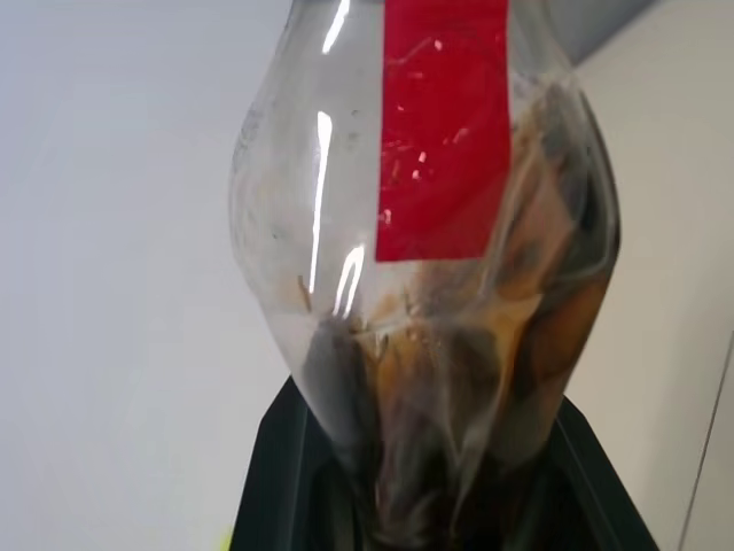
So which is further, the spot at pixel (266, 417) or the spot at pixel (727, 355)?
the spot at pixel (727, 355)
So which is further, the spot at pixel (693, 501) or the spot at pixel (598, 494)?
the spot at pixel (693, 501)
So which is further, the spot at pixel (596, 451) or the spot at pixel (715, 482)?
the spot at pixel (715, 482)
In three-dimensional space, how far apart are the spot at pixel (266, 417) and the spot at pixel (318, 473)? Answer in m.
~0.015 metres
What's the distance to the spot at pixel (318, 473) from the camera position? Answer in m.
~0.061 metres
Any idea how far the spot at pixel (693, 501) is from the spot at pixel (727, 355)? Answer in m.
~0.076 metres
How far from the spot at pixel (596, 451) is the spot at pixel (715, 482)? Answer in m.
~0.186 metres
